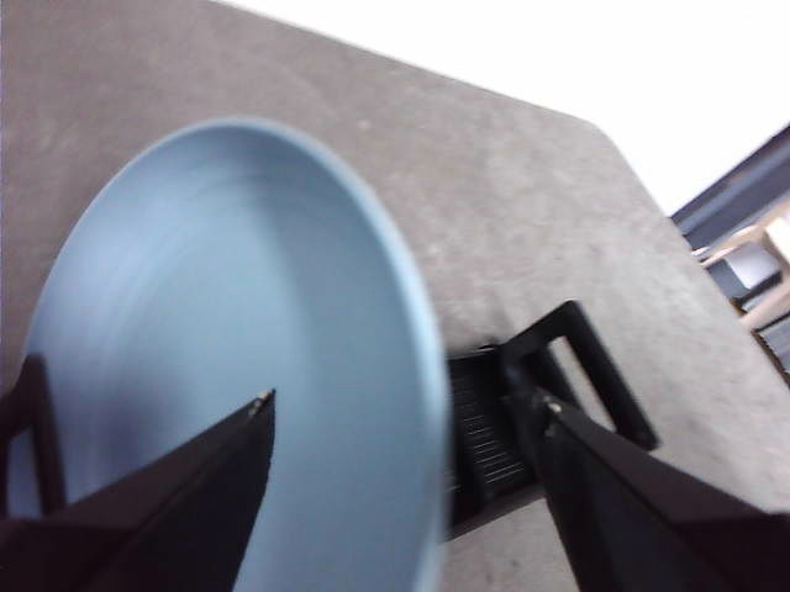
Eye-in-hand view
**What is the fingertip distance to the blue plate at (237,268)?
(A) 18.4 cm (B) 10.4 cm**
B

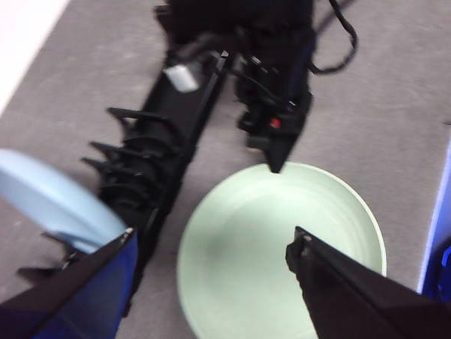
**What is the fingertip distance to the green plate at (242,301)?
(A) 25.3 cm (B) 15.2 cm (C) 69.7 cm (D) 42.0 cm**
A

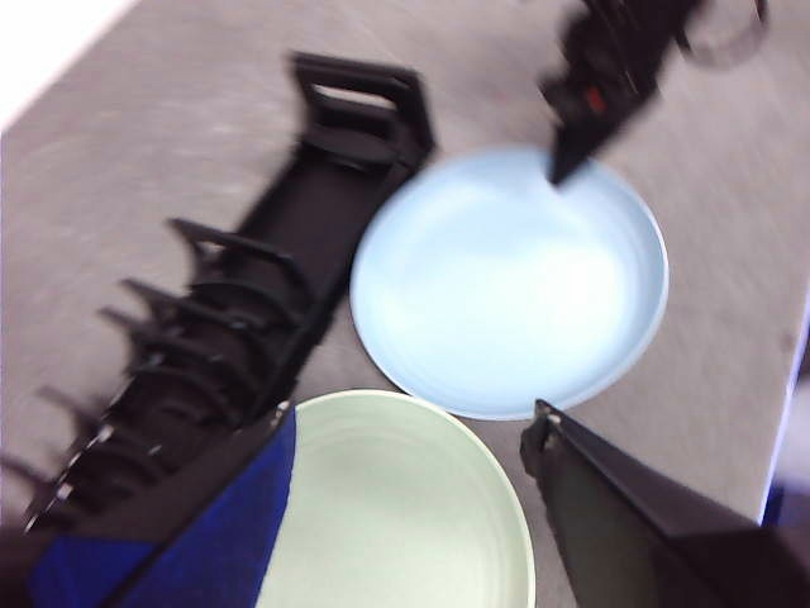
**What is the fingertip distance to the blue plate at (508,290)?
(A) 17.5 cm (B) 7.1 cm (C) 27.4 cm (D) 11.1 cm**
C

